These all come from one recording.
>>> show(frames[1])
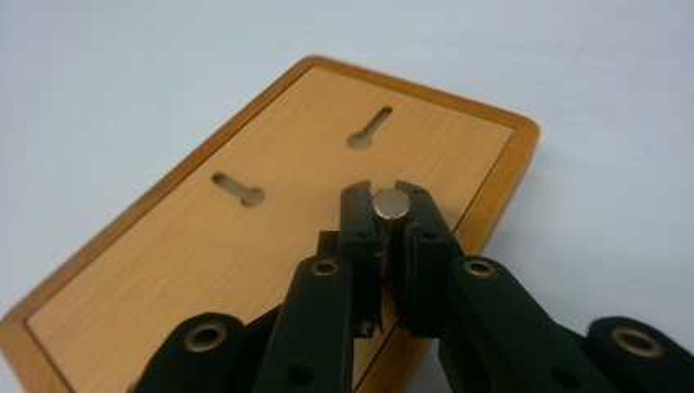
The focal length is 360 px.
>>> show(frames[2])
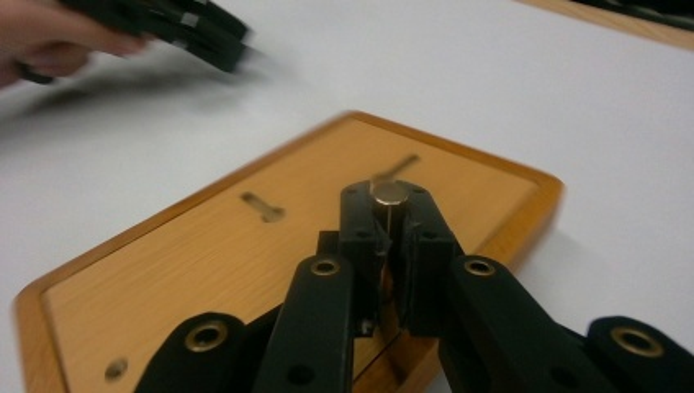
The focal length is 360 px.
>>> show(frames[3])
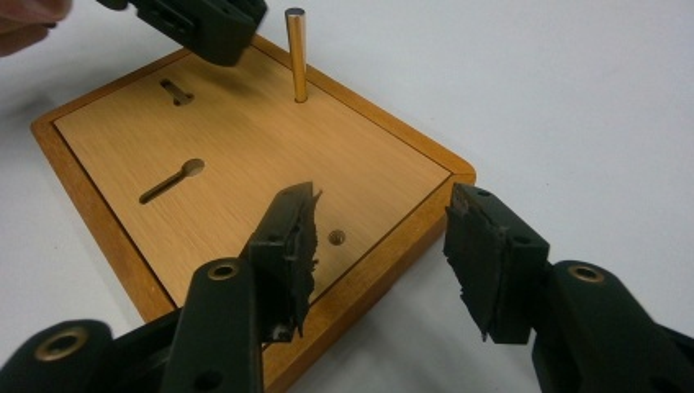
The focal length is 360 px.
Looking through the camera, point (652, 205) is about 14.8 centimeters away.
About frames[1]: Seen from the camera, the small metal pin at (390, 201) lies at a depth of 9.3 centimeters.
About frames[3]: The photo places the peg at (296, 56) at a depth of 14.9 centimeters.
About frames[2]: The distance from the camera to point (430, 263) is 7.6 centimeters.
